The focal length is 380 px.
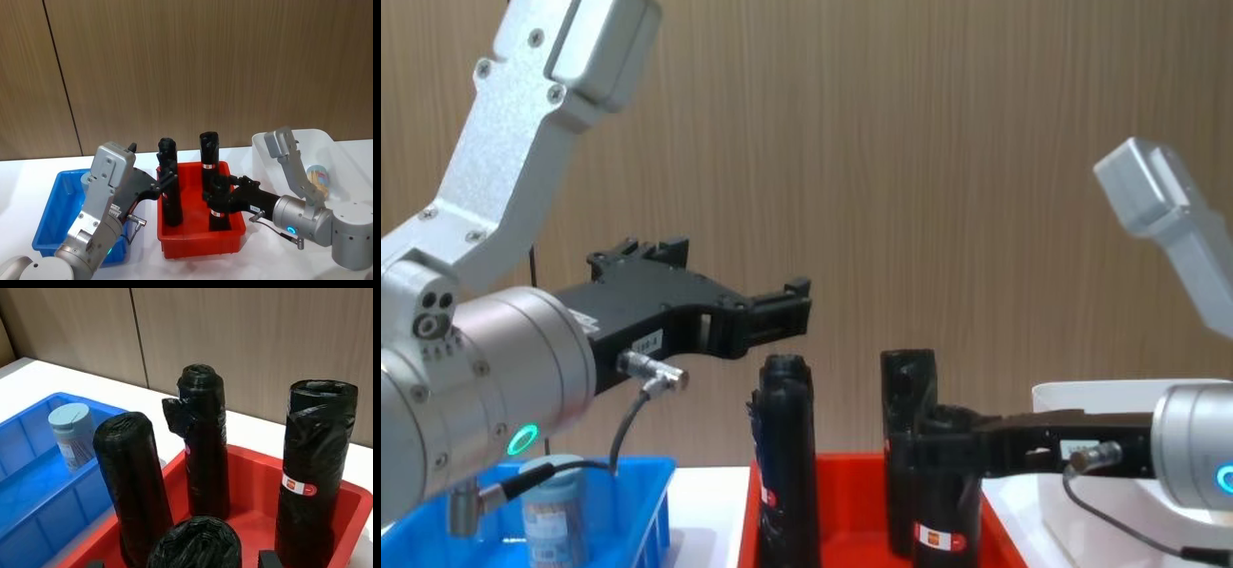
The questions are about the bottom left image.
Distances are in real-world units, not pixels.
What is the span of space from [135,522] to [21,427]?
0.28m

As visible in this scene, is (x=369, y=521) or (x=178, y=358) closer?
(x=369, y=521)

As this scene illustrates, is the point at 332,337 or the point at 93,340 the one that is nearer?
the point at 332,337

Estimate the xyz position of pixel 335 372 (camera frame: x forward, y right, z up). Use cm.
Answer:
(44.2, 17.2, 6.4)

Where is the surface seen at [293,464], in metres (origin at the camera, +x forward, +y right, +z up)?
(0.279, 0.079, -0.027)

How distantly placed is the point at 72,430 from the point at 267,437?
9.86 inches

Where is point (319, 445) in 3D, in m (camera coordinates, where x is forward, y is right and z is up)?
(0.261, 0.091, -0.012)

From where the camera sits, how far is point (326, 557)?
30.8 cm

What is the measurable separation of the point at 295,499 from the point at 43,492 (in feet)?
1.01

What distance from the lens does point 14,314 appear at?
2.548 feet

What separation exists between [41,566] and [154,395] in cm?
34.9

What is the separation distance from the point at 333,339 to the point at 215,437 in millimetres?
199

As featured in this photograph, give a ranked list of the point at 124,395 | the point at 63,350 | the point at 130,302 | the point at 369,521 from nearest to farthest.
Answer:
the point at 369,521 < the point at 130,302 < the point at 124,395 < the point at 63,350

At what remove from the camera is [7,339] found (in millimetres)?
823

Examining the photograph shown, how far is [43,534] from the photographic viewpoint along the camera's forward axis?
0.34 meters

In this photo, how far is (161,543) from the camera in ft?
0.55

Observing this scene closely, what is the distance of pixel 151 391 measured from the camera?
64.3 centimetres

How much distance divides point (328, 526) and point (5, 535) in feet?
0.88

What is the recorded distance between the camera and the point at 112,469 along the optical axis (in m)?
0.25

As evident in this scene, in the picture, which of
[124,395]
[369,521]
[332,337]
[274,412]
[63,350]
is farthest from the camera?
[63,350]

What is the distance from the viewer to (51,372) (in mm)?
757

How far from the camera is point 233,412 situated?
1.851 feet

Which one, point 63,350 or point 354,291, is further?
point 63,350
